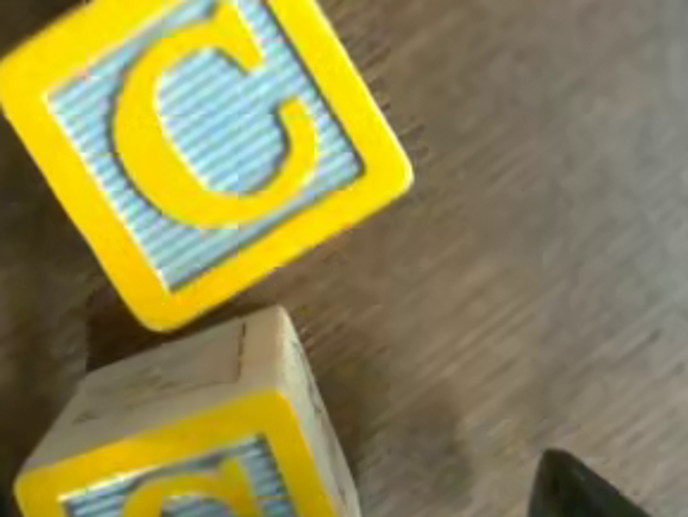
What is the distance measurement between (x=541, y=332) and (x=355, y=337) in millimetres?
25

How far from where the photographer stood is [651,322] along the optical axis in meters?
0.111

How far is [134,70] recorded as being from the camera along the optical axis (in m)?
0.071

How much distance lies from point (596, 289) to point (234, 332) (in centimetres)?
4.9

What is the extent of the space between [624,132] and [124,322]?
72mm

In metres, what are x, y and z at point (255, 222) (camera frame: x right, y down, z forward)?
(-0.009, -0.004, 0.075)

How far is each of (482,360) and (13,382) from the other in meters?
0.066

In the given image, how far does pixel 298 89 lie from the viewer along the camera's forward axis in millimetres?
73

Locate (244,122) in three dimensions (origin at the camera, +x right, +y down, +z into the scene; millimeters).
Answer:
(-10, -13, 73)

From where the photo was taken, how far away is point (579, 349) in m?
0.111

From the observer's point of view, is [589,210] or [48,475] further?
[589,210]

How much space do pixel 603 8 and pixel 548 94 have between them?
0.041 feet

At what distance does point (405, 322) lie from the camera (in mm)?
109

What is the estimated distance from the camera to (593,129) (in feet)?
0.347

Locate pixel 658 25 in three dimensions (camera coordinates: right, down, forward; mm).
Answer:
(39, -30, 104)

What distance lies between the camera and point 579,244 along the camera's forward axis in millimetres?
109

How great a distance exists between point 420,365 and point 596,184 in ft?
0.110

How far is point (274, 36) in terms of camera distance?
0.234ft

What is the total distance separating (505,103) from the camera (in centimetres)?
10.4

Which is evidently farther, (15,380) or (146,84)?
(15,380)
